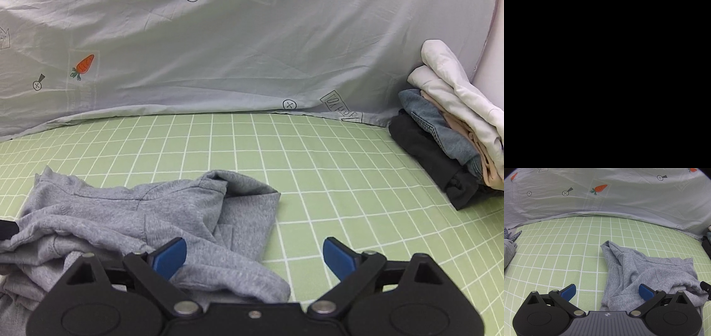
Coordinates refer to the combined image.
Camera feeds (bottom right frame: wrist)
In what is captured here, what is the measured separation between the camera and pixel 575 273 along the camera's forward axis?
21.7 cm

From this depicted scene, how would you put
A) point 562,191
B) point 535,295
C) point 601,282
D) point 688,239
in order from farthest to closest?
point 688,239, point 562,191, point 601,282, point 535,295

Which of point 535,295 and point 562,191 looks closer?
point 535,295

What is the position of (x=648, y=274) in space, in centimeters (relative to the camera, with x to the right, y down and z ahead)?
(7.6, 2.3, 16.9)

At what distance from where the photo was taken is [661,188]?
0.911 ft

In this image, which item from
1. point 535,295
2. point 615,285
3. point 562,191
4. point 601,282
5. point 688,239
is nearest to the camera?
point 535,295

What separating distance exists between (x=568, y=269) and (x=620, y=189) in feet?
1.161

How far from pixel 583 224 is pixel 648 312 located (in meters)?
0.350

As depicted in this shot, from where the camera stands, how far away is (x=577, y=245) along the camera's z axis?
27.0 centimetres

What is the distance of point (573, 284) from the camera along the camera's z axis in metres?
0.125

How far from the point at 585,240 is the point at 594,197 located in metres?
0.208

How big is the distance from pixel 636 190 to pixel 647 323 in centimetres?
43.3

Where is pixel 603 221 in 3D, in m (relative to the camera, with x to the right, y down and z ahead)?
(-0.016, -0.166, 0.364)

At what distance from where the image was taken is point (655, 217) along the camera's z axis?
399mm

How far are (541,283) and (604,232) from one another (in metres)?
0.249

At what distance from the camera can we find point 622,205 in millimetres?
370

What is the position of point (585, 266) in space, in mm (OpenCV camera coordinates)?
(-54, 9, 232)

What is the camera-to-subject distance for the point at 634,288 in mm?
153

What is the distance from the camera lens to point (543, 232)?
0.979 feet

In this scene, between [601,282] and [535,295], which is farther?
[601,282]

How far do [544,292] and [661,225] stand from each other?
0.533 metres

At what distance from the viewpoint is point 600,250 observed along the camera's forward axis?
26.7cm
